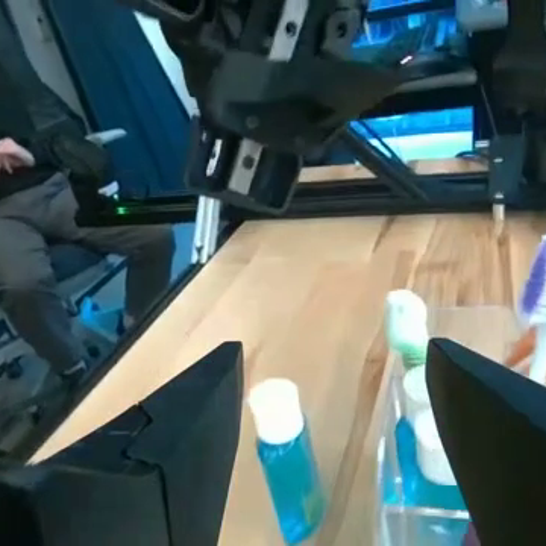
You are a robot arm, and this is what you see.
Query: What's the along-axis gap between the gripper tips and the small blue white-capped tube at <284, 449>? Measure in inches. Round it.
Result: 3 inches forward.
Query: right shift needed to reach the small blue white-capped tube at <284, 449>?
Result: no
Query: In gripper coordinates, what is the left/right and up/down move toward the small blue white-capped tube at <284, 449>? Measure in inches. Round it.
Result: 1 inch left / 4 inches down.
